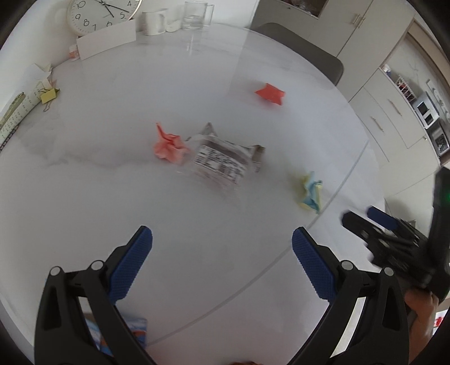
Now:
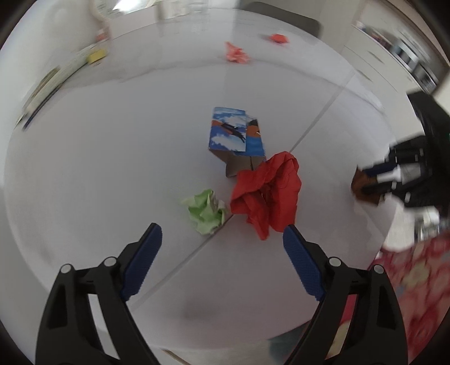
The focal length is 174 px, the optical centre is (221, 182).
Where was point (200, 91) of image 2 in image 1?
[99, 228]
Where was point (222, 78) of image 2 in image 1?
[131, 206]
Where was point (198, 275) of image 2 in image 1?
out of view
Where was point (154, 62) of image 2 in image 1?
[77, 143]
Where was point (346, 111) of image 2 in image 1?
hidden
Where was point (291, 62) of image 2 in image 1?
[268, 152]
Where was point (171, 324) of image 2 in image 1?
out of view
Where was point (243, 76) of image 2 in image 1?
[161, 203]
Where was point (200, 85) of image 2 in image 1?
[102, 215]
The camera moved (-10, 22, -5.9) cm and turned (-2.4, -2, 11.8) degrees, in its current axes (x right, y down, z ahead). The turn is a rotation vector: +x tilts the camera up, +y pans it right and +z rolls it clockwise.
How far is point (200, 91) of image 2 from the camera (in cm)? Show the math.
In image 1: (99, 228)
Lens distortion: too large to triangulate
Depth by eye ≈ 23.8 cm
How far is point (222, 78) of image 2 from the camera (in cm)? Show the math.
In image 1: (131, 206)
Lens distortion: too large to triangulate
Depth by eye ≈ 25.6 cm
